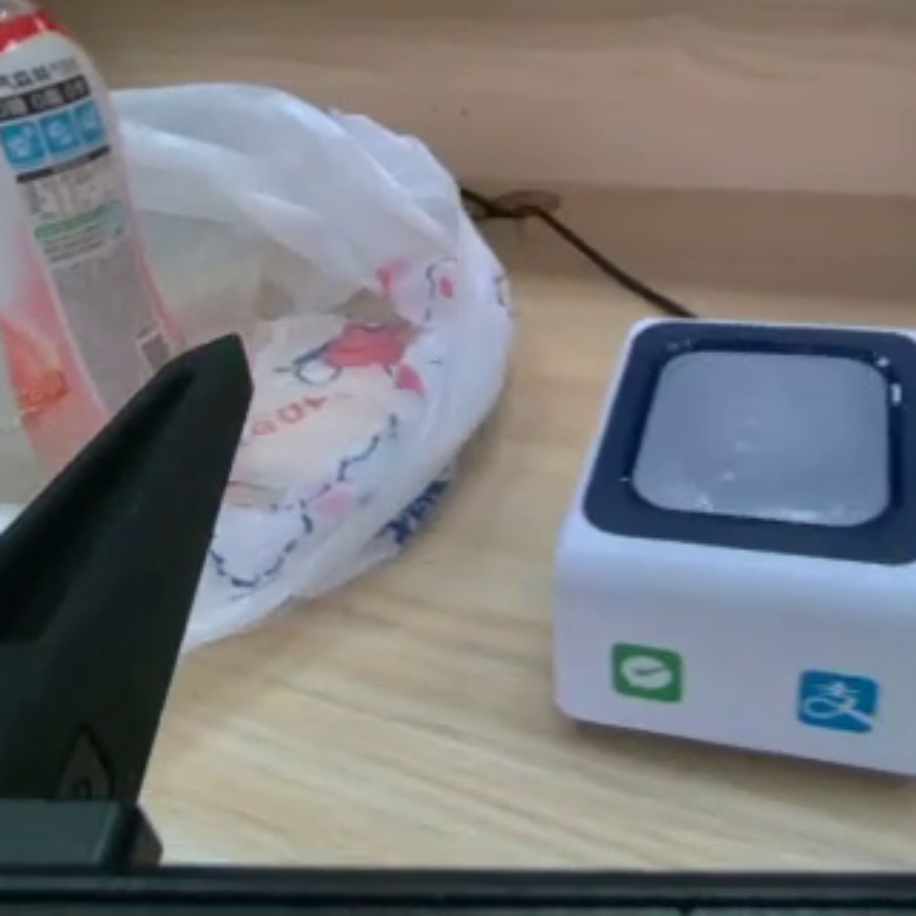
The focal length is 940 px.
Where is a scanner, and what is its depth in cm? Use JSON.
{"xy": [768, 559], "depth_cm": 21.4}
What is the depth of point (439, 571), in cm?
30.3
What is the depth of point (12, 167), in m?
0.28
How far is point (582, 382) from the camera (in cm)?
38.8
